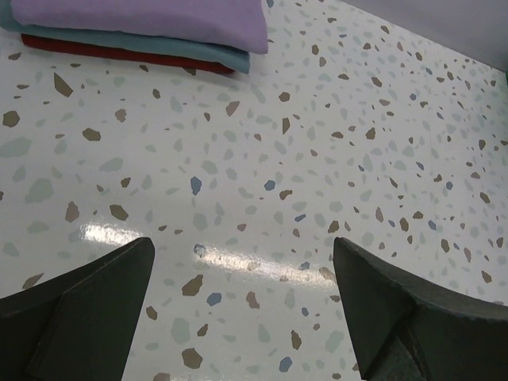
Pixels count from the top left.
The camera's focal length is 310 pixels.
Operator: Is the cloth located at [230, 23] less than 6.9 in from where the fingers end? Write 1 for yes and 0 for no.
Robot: 0
